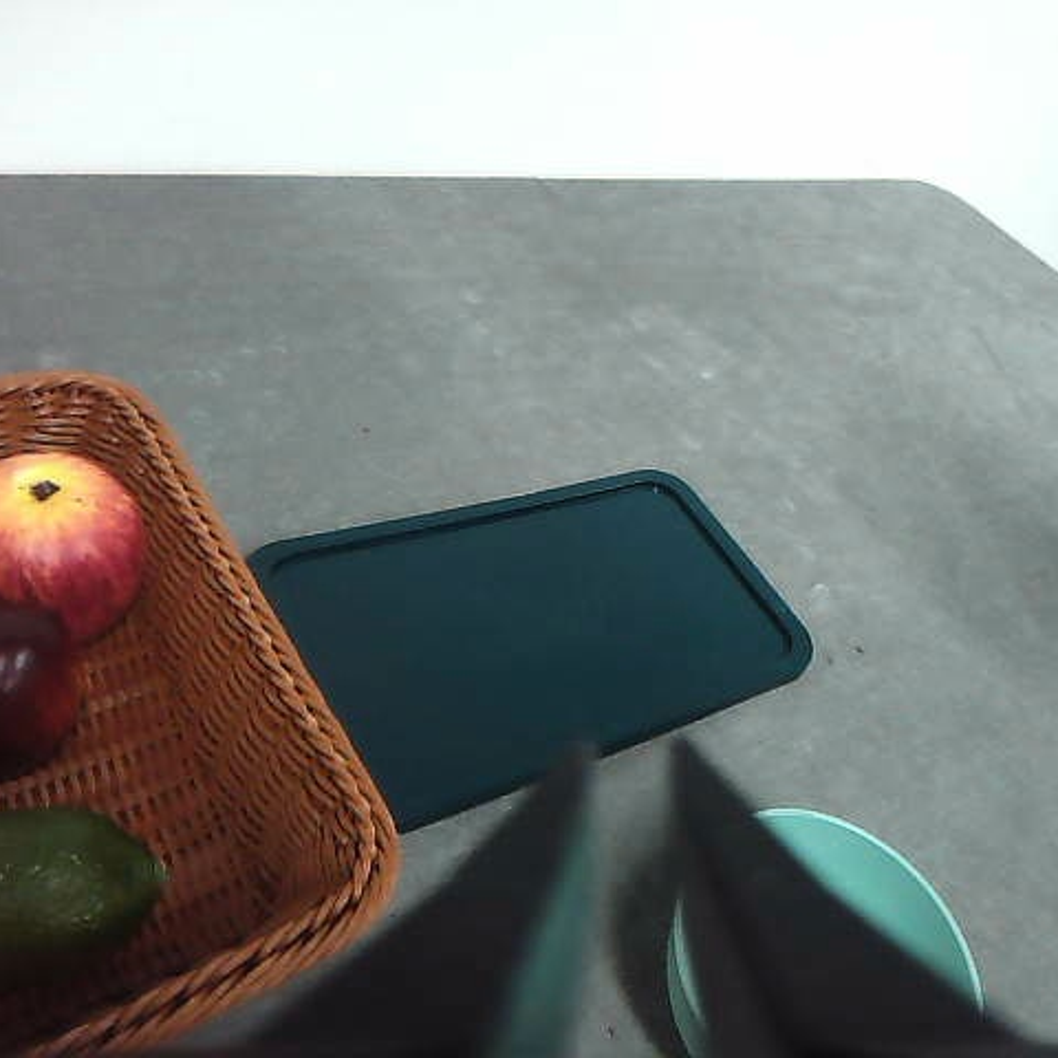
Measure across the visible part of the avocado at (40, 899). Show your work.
True size ≈ 5.2 cm
Edge pixels: (40, 807), (40, 984)
Size in the image = 984 - 807 = 177 px
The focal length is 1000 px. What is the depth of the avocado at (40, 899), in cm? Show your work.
Distance from the camera = focal length · true size / size in the image = 1000 · 5.2 / 177 = 29.4 cm
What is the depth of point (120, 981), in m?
0.33
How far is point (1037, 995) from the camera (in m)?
0.44
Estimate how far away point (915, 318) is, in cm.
88.4
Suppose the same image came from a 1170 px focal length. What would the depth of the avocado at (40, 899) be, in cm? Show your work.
Distance from the camera = focal length · true size / size in the image = 1170 · 5.2 / 177 = 34.4 cm
